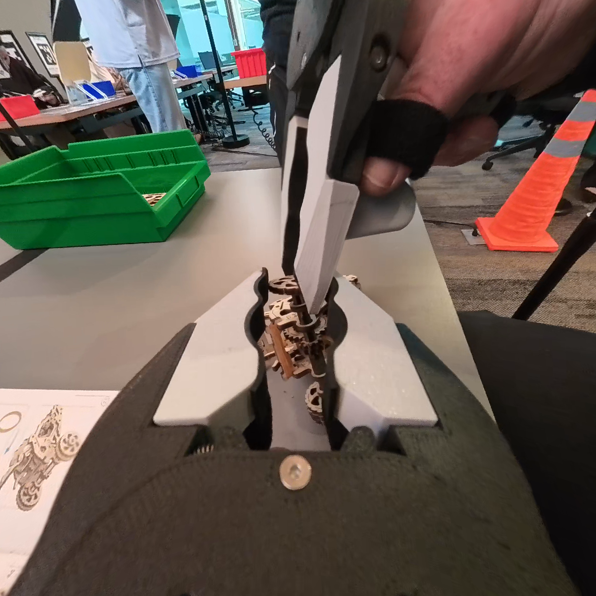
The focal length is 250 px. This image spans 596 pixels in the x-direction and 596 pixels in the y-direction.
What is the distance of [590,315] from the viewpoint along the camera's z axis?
0.986 metres

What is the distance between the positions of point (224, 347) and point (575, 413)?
0.729 feet

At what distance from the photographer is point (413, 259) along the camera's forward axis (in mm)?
284

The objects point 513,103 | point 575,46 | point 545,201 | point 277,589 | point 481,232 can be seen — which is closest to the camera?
point 277,589

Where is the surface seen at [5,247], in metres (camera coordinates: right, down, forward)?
(-0.493, -0.086, 0.423)

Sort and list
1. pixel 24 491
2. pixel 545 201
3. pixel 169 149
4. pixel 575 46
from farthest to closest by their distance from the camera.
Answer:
pixel 545 201, pixel 169 149, pixel 24 491, pixel 575 46

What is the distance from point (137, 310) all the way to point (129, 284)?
2.28 inches

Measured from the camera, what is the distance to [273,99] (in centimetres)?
89.9

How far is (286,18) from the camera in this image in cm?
72.7

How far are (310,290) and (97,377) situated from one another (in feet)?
0.717

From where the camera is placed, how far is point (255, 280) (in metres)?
0.120

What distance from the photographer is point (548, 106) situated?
1.642 meters

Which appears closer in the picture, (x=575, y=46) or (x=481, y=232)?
(x=575, y=46)

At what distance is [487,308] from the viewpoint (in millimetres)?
1066

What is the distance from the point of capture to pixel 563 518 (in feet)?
0.422

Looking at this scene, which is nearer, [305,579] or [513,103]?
[305,579]

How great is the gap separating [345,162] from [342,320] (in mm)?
60

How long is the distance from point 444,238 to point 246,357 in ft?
5.439

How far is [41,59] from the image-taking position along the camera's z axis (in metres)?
2.367

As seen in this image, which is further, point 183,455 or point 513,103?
point 513,103

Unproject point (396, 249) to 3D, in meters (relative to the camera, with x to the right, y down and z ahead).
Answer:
(0.117, -0.058, 0.300)

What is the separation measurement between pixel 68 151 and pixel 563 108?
2.500m

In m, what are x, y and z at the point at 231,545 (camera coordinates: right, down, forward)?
(-0.011, 0.040, 0.041)
